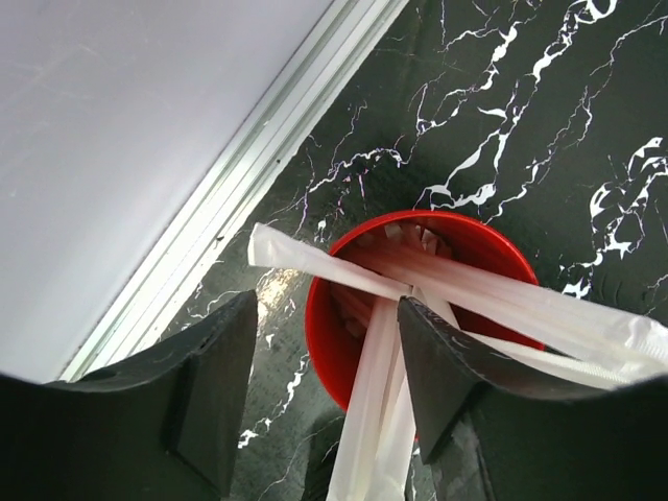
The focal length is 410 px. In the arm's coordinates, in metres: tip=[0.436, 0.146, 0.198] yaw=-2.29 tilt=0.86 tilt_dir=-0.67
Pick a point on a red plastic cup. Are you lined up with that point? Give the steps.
Red plastic cup: at (332, 365)
Where the gripper would land if lowered straight down: (344, 275)
Gap right in the picture ≈ -0.002 m
Gap up in the picture ≈ -0.037 m
Picture right, in the arm's axes = (cos(yaw), sin(yaw)) = (cos(-2.29), sin(-2.29)) = (-0.659, -0.752)
Picture up, in the arm's axes = (-sin(yaw), cos(yaw)) = (0.752, -0.659)
Move = gap right * picture right + gap up * picture up = -0.002 * (-0.659, -0.752) + (-0.037) * (0.752, -0.659) = (-0.027, 0.026) m
Goal = tip + move = (0.436, 0.146) + (-0.027, 0.026) = (0.409, 0.172) m
Distance to move = sqrt((-0.027)^2 + 0.026^2) = 0.037 m
Lined up (within 0.02 m)? 0.037 >= 0.02, so no
